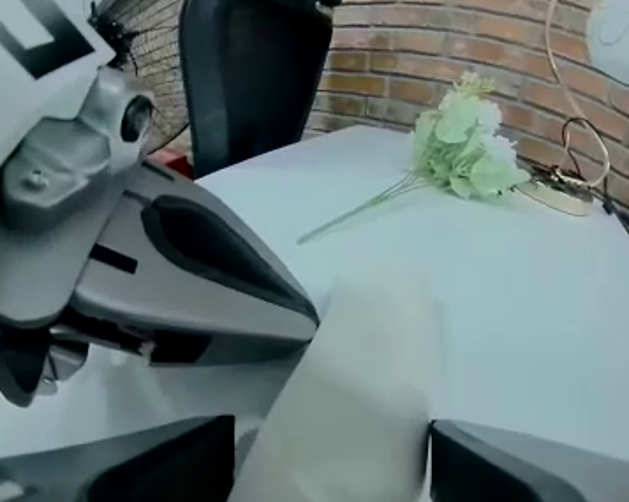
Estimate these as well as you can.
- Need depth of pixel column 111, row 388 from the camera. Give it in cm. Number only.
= 12.2
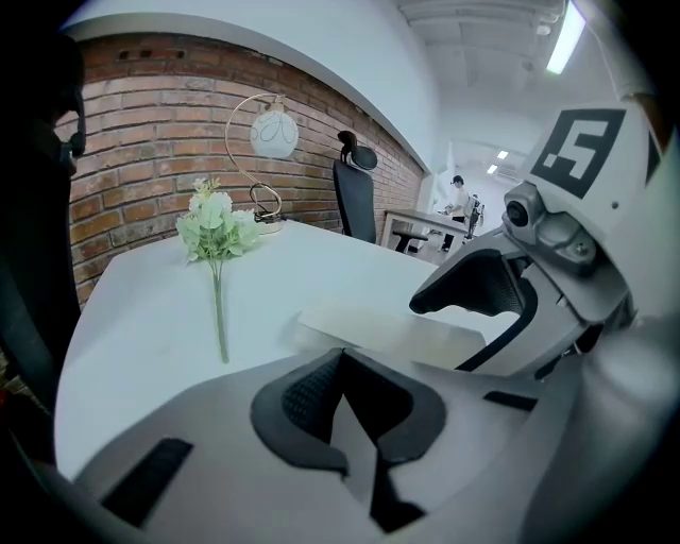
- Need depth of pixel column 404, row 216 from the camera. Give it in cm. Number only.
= 149.4
